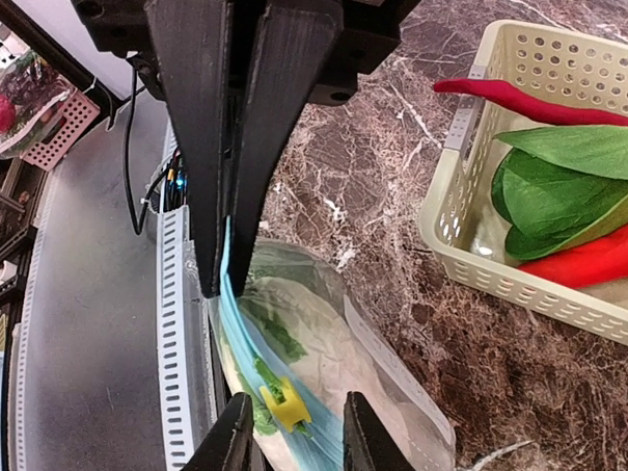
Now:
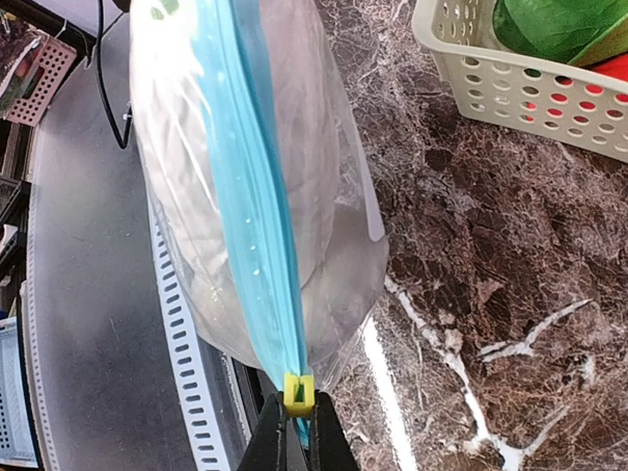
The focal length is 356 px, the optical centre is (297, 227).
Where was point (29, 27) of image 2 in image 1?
[59, 76]
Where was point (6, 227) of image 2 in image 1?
[6, 263]
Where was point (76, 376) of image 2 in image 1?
[63, 430]
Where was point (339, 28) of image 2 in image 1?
[354, 167]
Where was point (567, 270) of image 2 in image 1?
[516, 416]
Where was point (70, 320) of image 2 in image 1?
[63, 377]
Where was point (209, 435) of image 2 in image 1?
out of view
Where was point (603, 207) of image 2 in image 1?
[556, 366]
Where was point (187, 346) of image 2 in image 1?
[181, 431]
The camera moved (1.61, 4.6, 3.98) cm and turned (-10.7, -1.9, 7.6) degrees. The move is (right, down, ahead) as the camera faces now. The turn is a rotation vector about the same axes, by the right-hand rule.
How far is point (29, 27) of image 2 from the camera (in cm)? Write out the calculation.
In image 1: (59, 76)
Lens distortion: too large to triangulate
Estimated depth: about 46.4 cm
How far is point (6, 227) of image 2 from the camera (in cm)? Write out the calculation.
In image 1: (6, 263)
Lens distortion: too large to triangulate
Estimated depth: about 56.4 cm
